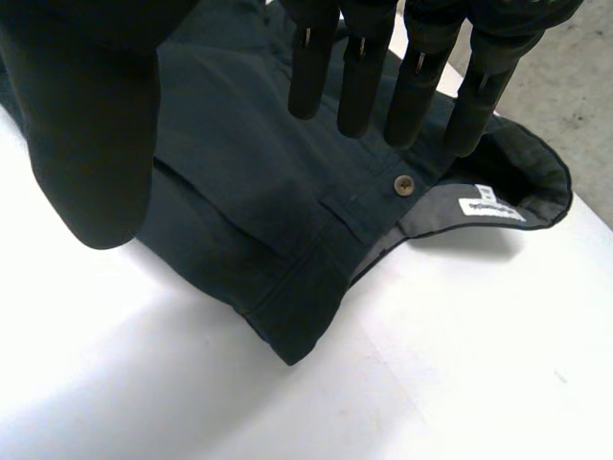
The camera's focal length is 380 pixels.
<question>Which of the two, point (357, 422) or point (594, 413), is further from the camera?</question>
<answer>point (594, 413)</answer>
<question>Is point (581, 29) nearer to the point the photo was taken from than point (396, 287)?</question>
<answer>nope</answer>
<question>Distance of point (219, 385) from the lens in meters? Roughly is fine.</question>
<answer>0.22 m</answer>
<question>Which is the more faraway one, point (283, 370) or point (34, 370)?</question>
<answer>point (283, 370)</answer>
